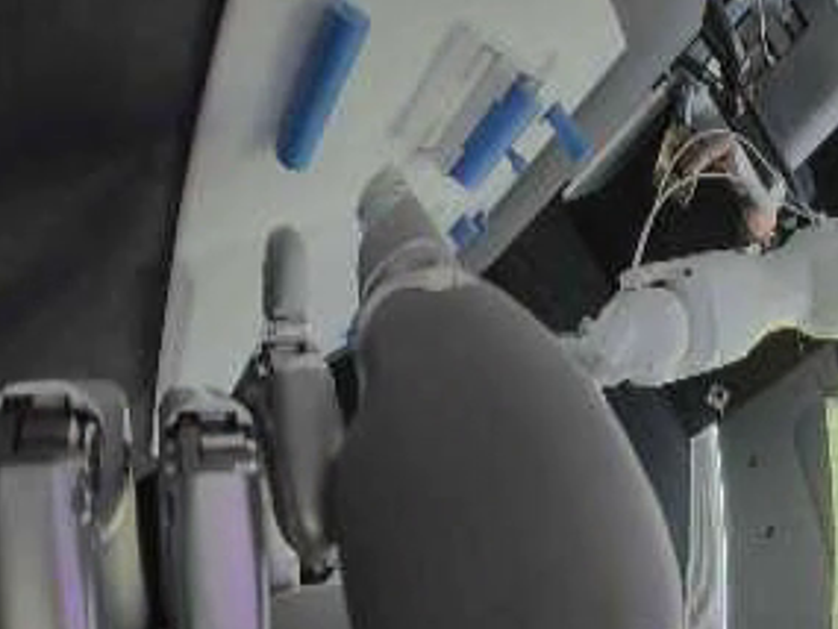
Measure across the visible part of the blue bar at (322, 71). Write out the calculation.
True span ~ 4.9 cm
Endpoints: (282, 167), (351, 4)
Apparent span = sqrt((351 - 282)**2 + (167 - 4)**2) = 177 px
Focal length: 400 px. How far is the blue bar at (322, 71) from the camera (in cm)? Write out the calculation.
Depth = focal length * true span / apparent span = 400 * 4.9 / 177 = 11.1 cm
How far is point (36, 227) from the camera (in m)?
0.09
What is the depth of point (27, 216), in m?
0.09
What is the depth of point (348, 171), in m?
0.19
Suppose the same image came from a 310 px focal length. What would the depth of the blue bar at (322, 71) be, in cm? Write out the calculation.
Depth = focal length * true span / apparent span = 310 * 4.9 / 177 = 8.6 cm
